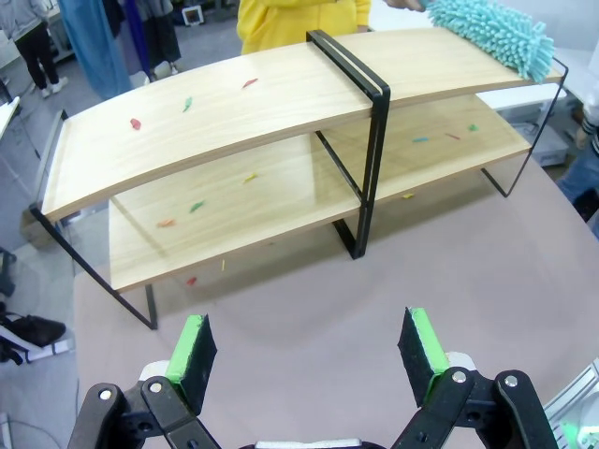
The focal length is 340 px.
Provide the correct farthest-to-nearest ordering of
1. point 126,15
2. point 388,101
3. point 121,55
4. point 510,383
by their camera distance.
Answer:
point 121,55 → point 126,15 → point 388,101 → point 510,383

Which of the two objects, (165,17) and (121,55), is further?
(165,17)

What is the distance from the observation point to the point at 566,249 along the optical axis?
0.612 metres

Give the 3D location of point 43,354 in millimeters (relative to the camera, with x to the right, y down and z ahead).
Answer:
(-1379, 671, 1371)

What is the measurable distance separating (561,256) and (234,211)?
2.298 ft

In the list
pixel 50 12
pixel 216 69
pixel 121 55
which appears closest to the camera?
pixel 216 69

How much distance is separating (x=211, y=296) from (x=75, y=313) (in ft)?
1.029

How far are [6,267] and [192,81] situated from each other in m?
2.276

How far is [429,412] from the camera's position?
0.254 ft

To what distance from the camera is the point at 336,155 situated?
1.872 feet

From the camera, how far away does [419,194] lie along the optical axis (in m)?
0.717

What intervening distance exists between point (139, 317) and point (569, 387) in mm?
804

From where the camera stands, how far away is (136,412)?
0.083 meters

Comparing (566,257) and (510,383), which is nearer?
(510,383)

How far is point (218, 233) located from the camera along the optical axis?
49.3cm

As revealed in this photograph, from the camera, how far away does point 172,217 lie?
0.515m

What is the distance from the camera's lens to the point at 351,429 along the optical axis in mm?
466

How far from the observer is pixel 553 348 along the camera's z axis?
1.632 feet

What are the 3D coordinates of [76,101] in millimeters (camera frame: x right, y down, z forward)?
(-2288, -1315, 2783)

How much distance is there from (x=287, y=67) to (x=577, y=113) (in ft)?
9.348

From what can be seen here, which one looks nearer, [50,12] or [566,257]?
[566,257]

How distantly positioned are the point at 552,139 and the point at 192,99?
2366mm

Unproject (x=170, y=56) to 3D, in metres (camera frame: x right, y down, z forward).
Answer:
(-1.144, -1.540, 2.606)
